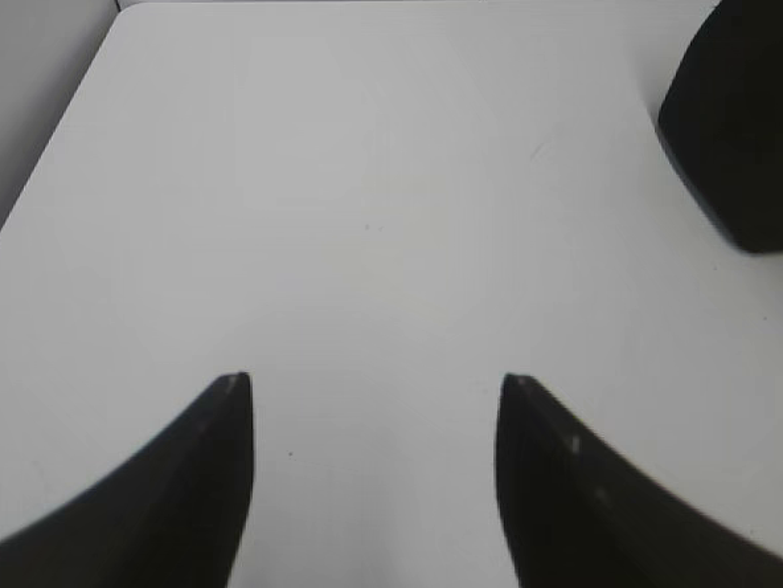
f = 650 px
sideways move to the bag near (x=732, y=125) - Right: 23.6 centimetres
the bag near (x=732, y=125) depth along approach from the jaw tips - 33.2 centimetres
